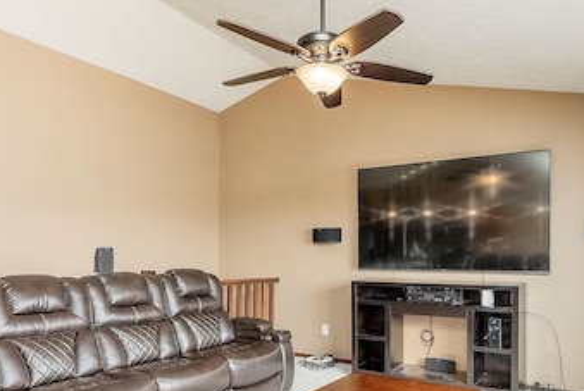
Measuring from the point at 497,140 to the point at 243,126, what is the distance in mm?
3246

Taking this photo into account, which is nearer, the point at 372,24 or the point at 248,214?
the point at 372,24

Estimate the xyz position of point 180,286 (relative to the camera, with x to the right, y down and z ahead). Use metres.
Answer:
(-0.90, 0.77, 4.01)

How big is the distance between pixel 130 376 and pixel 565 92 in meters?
3.88

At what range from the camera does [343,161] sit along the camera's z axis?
5270 mm

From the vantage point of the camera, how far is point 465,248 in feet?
13.9

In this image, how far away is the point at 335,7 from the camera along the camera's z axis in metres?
3.22

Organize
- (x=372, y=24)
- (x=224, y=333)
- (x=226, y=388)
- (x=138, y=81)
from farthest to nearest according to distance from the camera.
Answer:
(x=138, y=81) > (x=224, y=333) > (x=226, y=388) > (x=372, y=24)

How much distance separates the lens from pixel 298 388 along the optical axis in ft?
13.3

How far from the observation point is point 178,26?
16.3 ft

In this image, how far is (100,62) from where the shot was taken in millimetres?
5336

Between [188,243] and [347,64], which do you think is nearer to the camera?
[347,64]

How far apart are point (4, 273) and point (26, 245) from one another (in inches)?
11.9

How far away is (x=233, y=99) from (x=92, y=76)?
1.67m

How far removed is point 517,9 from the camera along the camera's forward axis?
2.53 metres

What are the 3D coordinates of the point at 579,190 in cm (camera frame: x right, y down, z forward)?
(242, -5, 377)

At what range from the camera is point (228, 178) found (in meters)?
6.46

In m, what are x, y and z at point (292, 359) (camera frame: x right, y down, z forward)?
(0.01, 1.38, 3.88)

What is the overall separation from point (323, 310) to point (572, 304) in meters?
2.56

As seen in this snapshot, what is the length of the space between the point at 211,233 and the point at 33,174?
7.05 feet

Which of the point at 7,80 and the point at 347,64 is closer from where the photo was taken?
the point at 347,64

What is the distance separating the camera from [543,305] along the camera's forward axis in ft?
12.5

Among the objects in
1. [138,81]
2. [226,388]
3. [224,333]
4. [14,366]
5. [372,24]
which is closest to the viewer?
[372,24]
